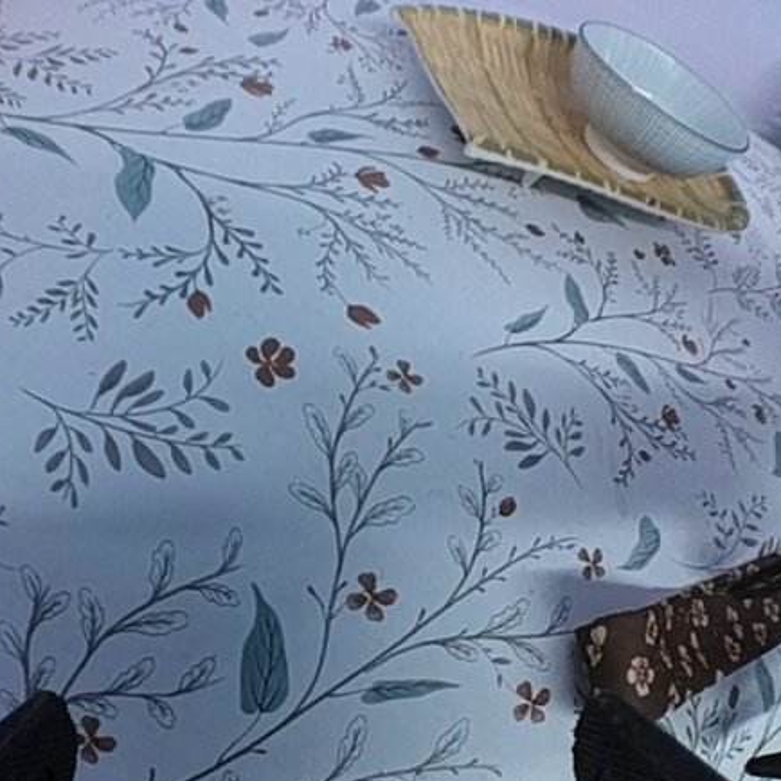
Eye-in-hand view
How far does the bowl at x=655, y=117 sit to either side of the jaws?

6.1 inches to the right

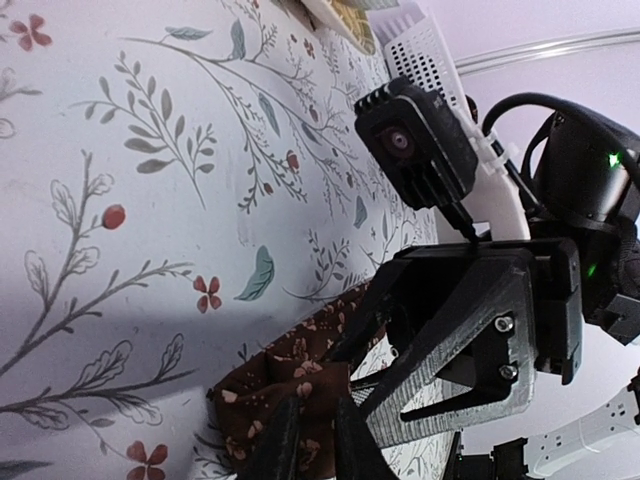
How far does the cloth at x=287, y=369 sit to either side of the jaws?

0.4 inches to the left

